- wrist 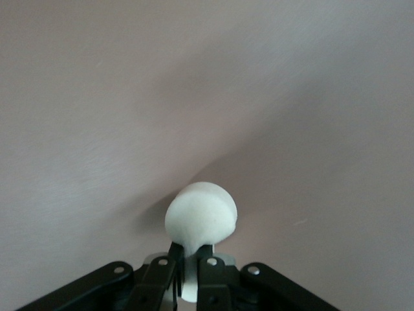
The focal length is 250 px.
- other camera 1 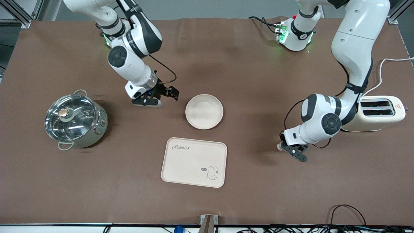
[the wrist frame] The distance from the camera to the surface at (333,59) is 179 millimetres.
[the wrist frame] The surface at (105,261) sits 180 millimetres from the camera.
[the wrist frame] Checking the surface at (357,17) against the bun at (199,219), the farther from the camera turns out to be the surface at (357,17).
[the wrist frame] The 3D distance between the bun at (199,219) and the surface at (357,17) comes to 178 millimetres.
